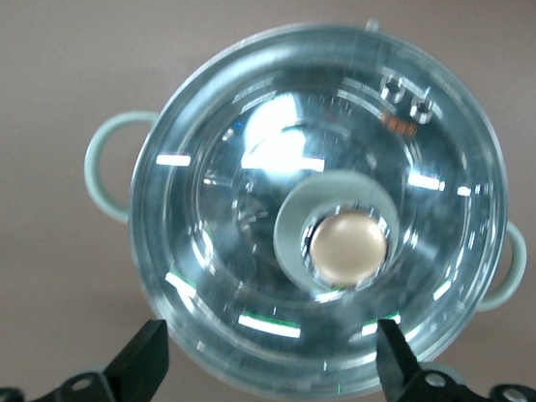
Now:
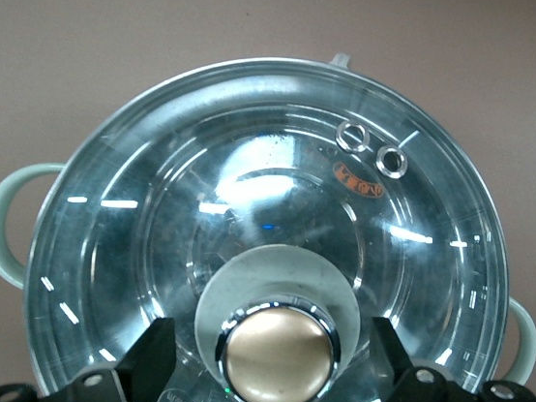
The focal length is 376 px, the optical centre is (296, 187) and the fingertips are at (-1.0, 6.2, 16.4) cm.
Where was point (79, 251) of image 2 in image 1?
[166, 190]
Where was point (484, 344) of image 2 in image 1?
[486, 256]
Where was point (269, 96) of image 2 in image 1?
[323, 54]
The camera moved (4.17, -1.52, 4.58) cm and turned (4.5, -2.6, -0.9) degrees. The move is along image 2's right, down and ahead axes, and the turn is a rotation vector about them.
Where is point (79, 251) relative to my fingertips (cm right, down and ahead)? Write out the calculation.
In image 1: (166, 190)
Lens distortion: small
Corrected for the turn = (166, 190) rotated by (-4.5, 2.6, 0.9) degrees = (184, 217)
Disparity in x = 184 - 79 = 105 px
Pixels from centre = 184 - 296 = -112 px
Depth = (focal length * move right - pixels from centre * move ahead) / disparity = (376 * 4.17 - (-112) * 4.58) / 105 = (1567.92 - (-512.96)) / 105 = 2080.88 / 105 = 19.8 cm
Right of the camera = (x - centre x) * depth / focal length = (79 - 296) * 19.8 / 376 = -11.4 cm
Down from the camera = (y - centre y) * depth / focal length = (251 - 187) * 19.8 / 376 = 3.4 cm
Offset = (right, down, depth) - fingertips = (-11.4, 3.4, 19.8) - (-1.0, 6.2, 16.4) = (-10.4, -2.8, 3.4) cm
Between the fingers? no
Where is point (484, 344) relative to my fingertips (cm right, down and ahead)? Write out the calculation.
In image 1: (486, 256)
Lens distortion: small
Corrected for the turn = (486, 256) rotated by (-4.5, 2.6, 0.9) degrees = (510, 292)
Disparity in y = 292 - 344 = -52 px
Pixels from centre = 292 - 187 = 105 px
Depth = (focal length * move down - pixels from centre * move ahead) / disparity = (376 * (-1.52) - 105 * 4.58) / (-52) = (-571.52 - 480.9) / (-52) = -1052.42 / (-52) = 20.2 cm
Right of the camera = (x - centre x) * depth / focal length = (484 - 296) * 20.2 / 376 = 10.1 cm
Down from the camera = (y - centre y) * depth / focal length = (344 - 187) * 20.2 / 376 = 8.4 cm
Offset = (right, down, depth) - fingertips = (10.1, 8.4, 20.2) - (-1.0, 6.2, 16.4) = (11.1, 2.2, 3.8) cm
Between the fingers? no
